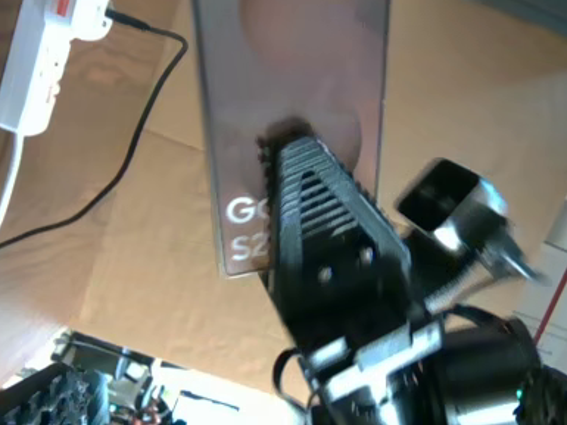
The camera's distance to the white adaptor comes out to 39 centimeters.
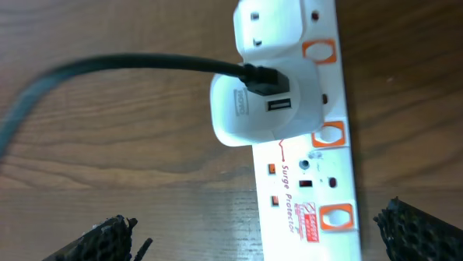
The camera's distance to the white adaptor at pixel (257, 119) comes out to 15 centimeters.
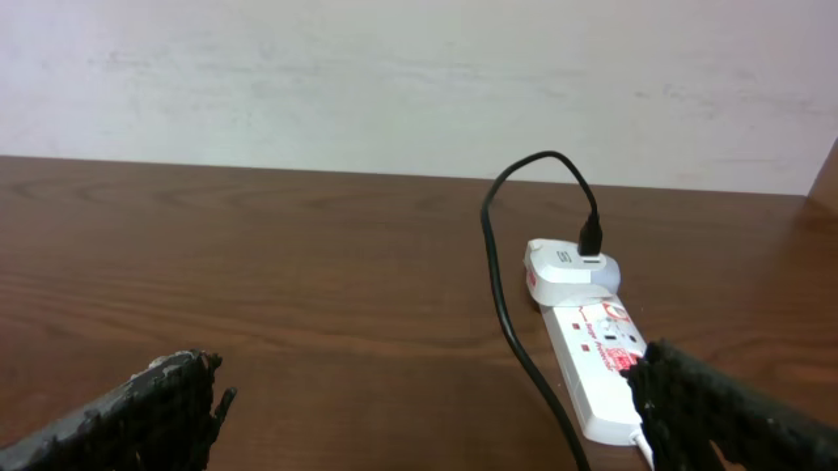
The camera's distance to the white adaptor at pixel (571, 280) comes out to 33 centimeters.
